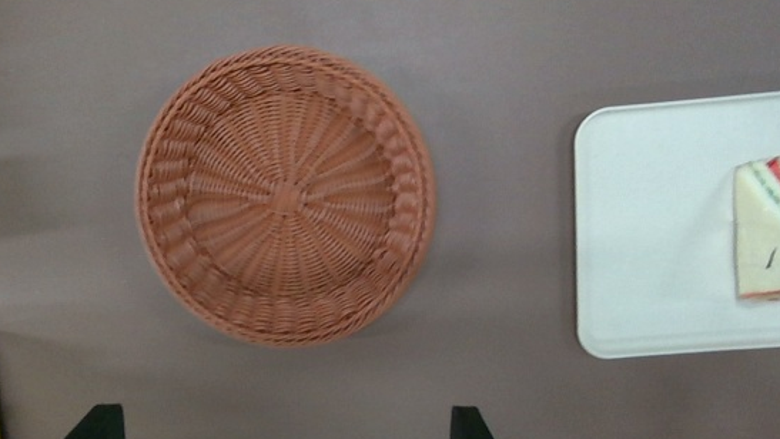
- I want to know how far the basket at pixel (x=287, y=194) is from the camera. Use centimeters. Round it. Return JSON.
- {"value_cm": 58}
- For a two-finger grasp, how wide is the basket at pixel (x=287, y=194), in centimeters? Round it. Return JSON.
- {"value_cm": 29}
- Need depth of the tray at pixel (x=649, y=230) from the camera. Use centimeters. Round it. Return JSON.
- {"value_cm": 58}
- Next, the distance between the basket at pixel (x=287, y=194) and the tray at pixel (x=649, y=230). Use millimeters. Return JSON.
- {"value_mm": 381}
